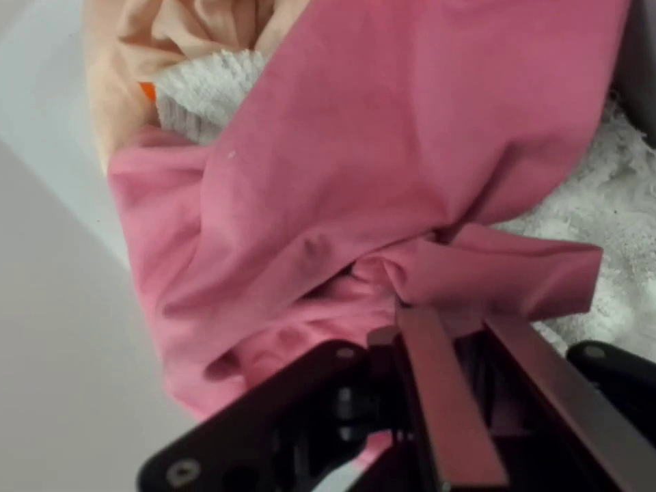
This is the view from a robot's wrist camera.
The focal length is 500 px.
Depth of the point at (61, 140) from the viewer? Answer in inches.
About 11.1 inches.
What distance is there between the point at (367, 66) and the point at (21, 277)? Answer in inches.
About 10.1 inches.
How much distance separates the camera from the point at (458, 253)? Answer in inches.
About 5.5 inches.
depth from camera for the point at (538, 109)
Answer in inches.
About 5.5 inches.
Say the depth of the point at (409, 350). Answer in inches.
About 4.5 inches.
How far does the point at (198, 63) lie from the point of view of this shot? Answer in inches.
About 7.5 inches.
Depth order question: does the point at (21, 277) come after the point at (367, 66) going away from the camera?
Yes.
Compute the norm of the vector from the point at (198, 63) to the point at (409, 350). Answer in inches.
About 5.4 inches.
